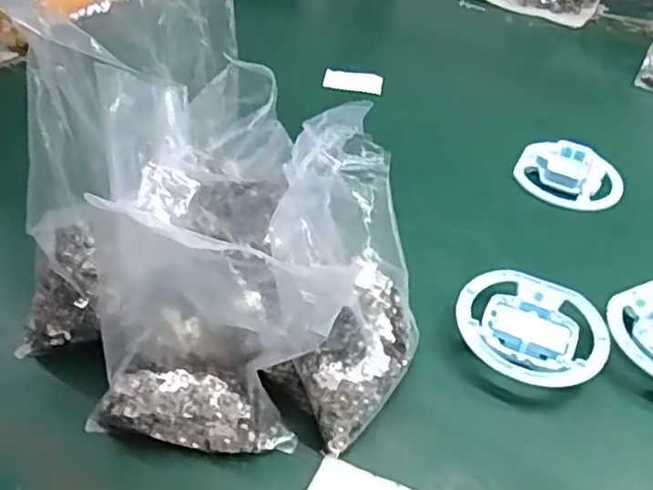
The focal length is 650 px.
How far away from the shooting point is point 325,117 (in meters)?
0.389

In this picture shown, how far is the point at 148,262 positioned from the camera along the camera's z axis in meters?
0.412

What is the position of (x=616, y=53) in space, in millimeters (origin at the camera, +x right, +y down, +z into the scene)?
(408, -270, 919)

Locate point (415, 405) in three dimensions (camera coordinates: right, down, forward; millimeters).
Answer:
(60, 108, 438)

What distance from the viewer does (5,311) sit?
1.528 feet

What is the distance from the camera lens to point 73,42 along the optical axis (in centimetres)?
35.6

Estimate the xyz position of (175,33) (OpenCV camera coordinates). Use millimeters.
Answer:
(-100, -141, 434)

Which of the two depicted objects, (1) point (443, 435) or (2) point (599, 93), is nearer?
(1) point (443, 435)

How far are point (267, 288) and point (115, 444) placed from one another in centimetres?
14.9

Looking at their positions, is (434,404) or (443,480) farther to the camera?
(434,404)

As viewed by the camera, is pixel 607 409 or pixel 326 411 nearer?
pixel 326 411

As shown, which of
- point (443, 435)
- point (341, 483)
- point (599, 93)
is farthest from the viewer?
point (599, 93)

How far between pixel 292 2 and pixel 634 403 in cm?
86.8

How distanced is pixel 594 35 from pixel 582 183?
42.3cm

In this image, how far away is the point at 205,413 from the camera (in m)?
0.402

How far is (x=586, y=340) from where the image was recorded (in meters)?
0.471

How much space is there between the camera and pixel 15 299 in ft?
1.535

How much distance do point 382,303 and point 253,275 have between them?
11.6 centimetres

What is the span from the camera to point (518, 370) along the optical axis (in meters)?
0.443

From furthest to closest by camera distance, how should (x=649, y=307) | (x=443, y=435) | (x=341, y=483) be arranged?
(x=649, y=307), (x=443, y=435), (x=341, y=483)

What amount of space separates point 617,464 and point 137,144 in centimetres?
36.4

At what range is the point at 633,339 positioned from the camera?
0.473 meters

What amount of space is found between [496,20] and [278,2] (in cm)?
36.5
